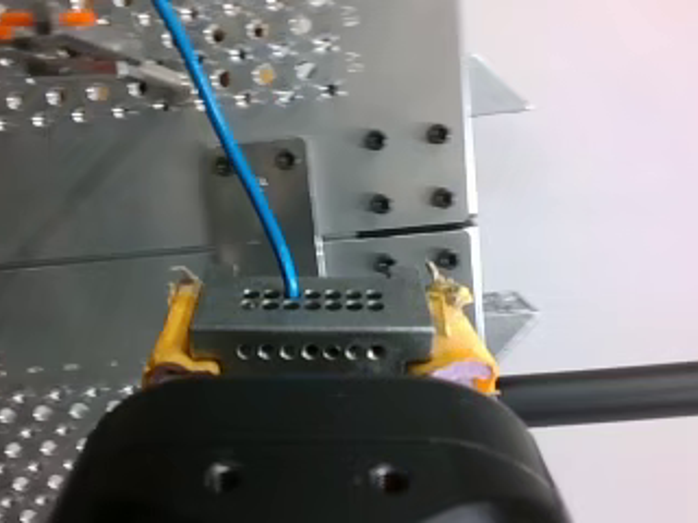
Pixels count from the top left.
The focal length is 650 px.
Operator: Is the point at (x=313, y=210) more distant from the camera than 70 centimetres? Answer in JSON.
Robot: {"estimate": false}
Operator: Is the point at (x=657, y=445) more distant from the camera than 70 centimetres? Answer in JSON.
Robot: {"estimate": false}
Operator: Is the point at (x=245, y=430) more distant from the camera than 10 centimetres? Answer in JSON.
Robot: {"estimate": false}
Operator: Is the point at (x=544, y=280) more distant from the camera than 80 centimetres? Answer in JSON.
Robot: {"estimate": false}
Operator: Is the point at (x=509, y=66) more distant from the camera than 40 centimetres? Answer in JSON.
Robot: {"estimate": false}
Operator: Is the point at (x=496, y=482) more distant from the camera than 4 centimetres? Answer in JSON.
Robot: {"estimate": true}
